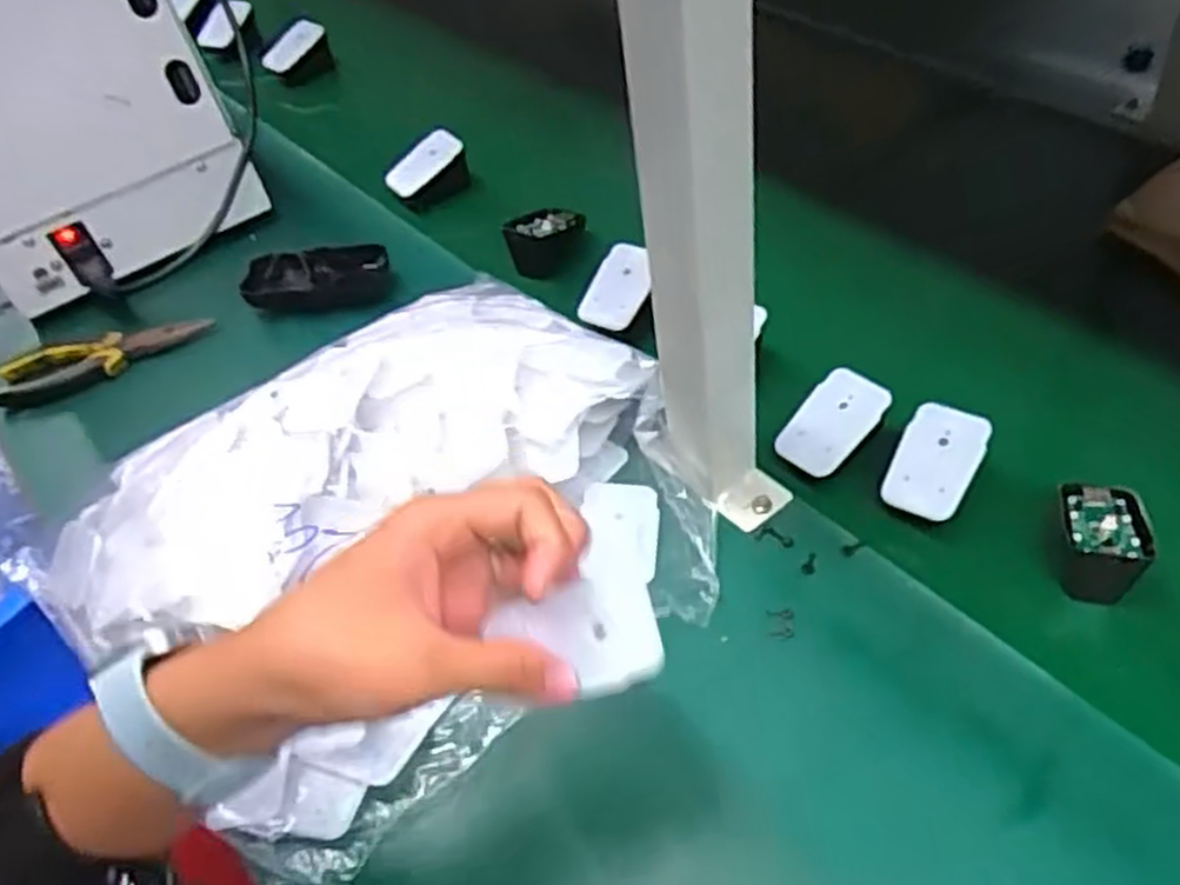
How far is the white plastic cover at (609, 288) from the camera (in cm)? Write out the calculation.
Edges: (641, 246), (599, 331)
True size ~ 6.8 cm
Size in pixels = sqrt((641 - 599)**2 + (331 - 246)**2) = 95 px
Focal length ~ 920 px
Distance = focal length * true size / size in pixels = 920 * 6.8 / 95 = 65.9 cm
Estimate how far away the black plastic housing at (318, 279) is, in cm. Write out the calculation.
Edges: (240, 291), (392, 271)
True size ~ 12.0 cm
Size in pixels = sqrt((392 - 240)**2 + (291 - 271)**2) = 153 px
Distance = focal length * true size / size in pixels = 920 * 12.0 / 153 = 72.2 cm
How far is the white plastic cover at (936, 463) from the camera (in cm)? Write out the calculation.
Edges: (960, 410), (913, 518)
True size ~ 6.8 cm
Size in pixels = sqrt((960 - 913)**2 + (518 - 410)**2) = 118 px
Distance = focal length * true size / size in pixels = 920 * 6.8 / 118 = 53.0 cm
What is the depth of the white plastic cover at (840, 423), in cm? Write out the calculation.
Edges: (867, 378), (797, 469)
True size ~ 7.0 cm
Size in pixels = sqrt((867 - 797)**2 + (469 - 378)**2) = 115 px
Distance = focal length * true size / size in pixels = 920 * 7.0 / 115 = 56.0 cm
